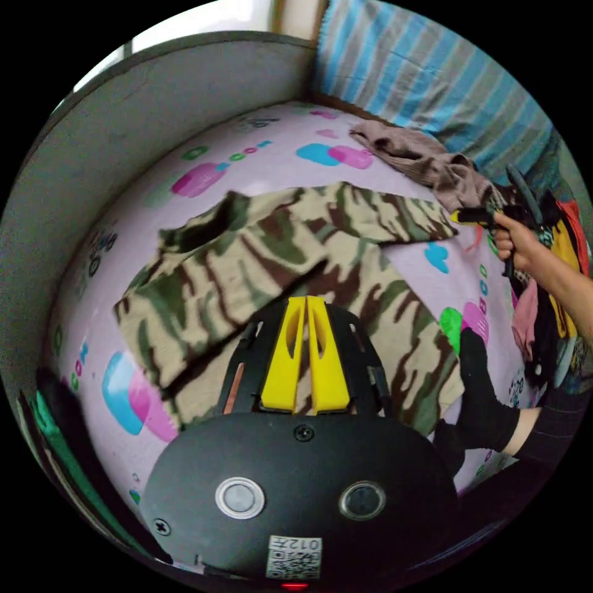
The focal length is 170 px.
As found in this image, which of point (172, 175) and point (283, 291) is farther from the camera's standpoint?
point (172, 175)

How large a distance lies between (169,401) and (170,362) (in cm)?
5.6

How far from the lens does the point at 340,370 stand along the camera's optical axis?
74 mm

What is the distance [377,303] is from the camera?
24.1 centimetres

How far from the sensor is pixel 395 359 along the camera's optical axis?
221mm

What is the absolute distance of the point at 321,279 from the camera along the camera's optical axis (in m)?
0.244

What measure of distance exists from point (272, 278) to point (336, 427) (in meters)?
0.213

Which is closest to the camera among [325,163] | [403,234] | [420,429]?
[420,429]

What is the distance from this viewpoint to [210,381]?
0.644 feet

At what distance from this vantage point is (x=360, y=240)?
0.258 metres

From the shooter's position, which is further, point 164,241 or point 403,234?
point 403,234

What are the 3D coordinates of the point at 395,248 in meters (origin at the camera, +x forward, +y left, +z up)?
(0.283, -0.177, 0.098)

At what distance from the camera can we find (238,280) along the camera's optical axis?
0.781 feet

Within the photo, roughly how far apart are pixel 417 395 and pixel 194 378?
0.322 m

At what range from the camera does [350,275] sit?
24.7cm

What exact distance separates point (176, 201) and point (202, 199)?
0.230ft

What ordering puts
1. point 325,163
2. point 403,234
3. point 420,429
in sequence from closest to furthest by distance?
point 420,429 → point 403,234 → point 325,163

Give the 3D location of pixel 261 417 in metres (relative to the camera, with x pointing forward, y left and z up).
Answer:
(0.050, 0.012, -0.039)

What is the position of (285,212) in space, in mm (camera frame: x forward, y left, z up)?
(271, 22, 151)

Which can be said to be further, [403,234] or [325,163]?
[325,163]

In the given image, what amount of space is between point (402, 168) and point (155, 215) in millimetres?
644

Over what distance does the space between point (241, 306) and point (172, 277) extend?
0.417 feet

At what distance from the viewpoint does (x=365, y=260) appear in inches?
9.89
